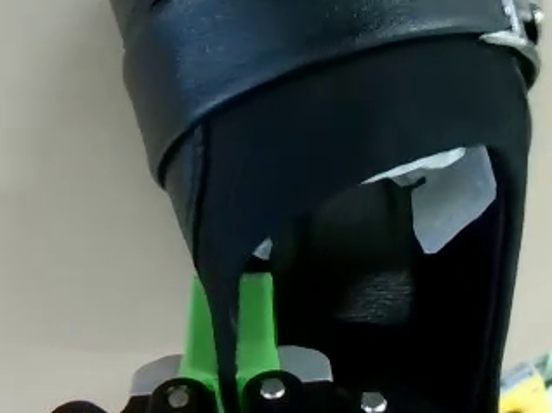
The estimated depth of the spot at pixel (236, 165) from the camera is 9.6 cm.
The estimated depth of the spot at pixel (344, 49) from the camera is 9.2 cm.
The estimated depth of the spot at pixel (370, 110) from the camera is 9.2 cm.
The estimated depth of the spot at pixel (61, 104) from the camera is 17.5 cm.
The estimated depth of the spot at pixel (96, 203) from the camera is 19.4 cm.
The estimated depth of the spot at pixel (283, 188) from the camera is 9.4 cm.
